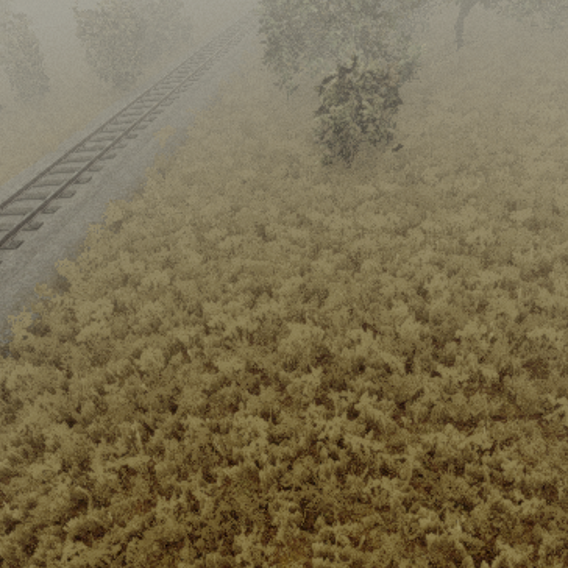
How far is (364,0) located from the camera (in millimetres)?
17843

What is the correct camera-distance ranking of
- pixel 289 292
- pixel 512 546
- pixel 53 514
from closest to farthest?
pixel 512 546, pixel 53 514, pixel 289 292

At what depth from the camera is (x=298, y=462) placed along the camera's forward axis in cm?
745

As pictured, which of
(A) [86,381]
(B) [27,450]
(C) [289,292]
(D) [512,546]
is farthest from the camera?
(C) [289,292]

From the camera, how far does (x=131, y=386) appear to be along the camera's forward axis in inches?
361

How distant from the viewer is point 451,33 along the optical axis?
96.6ft

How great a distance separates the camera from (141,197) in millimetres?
15691

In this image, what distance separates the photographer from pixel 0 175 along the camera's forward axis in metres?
19.1

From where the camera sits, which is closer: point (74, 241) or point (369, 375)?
point (369, 375)

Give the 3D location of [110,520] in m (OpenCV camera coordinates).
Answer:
(-2.57, 3.50, 7.01)

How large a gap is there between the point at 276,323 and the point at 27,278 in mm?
6643

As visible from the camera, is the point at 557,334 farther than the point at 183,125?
No

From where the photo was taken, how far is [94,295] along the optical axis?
39.1ft

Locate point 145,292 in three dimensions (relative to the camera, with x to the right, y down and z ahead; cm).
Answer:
(-332, 27, 1212)

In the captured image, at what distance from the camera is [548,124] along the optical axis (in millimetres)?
16747

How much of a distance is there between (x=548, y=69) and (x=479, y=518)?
20.6 m

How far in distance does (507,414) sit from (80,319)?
8935 mm

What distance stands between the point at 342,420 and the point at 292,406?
3.63 feet

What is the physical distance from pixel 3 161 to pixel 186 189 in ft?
35.0

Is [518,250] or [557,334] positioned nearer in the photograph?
[557,334]

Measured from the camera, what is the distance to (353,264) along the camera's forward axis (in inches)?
476

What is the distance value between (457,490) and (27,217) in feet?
44.9
